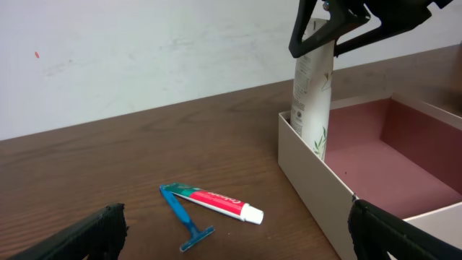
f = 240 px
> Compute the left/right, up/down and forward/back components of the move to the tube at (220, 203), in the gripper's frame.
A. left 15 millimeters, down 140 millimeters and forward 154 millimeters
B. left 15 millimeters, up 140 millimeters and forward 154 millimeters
A. left 15 millimeters, down 140 millimeters and forward 154 millimeters
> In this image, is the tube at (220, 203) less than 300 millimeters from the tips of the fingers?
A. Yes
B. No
A. Yes
